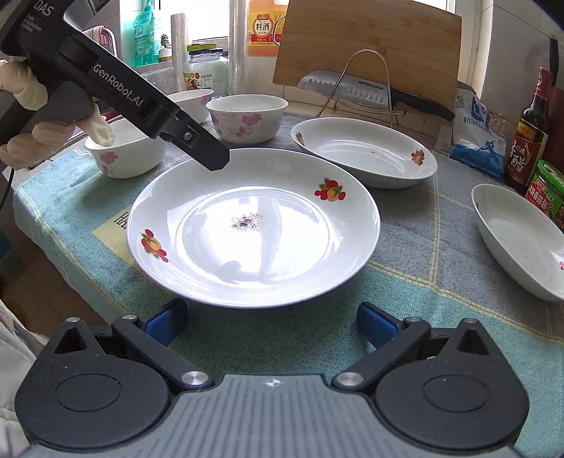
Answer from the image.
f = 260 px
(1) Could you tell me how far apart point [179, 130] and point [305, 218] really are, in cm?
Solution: Around 12.1 centimeters.
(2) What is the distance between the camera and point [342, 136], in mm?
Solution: Around 345 millimeters.
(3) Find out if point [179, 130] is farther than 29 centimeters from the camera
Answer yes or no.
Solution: No.
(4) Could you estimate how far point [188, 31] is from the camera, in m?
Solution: Around 0.489 meters.
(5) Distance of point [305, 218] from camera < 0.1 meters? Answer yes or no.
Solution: No.
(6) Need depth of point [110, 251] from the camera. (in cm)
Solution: Around 18.7 centimeters.
